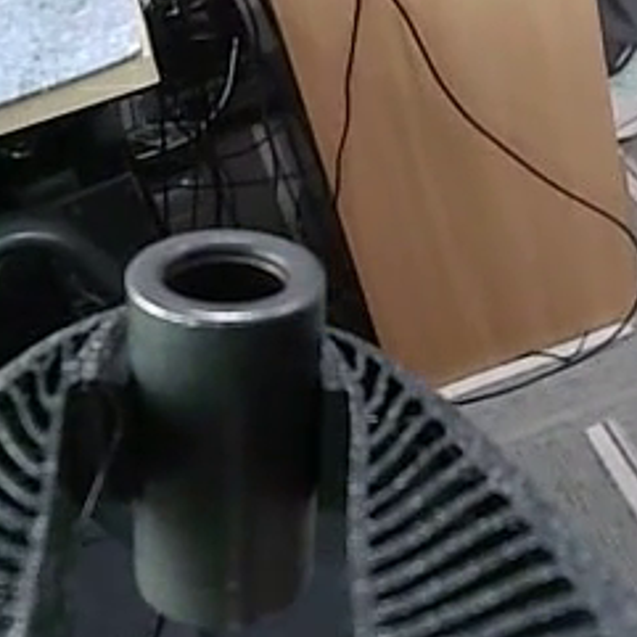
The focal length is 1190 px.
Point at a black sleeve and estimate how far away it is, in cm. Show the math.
Pixel: (228, 432)
Edge pixels: (204, 629), (231, 231)
Size in the image = √((231 − 204)² + (629 − 231)²) = 399 px
True size ≈ 4.4 cm
Distance = focal length × true size ÷ size in the image = 1190 × 4.4 ÷ 399 = 13.1 cm
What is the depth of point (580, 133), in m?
1.106
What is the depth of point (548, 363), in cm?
133.2
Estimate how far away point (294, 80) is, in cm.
103.9
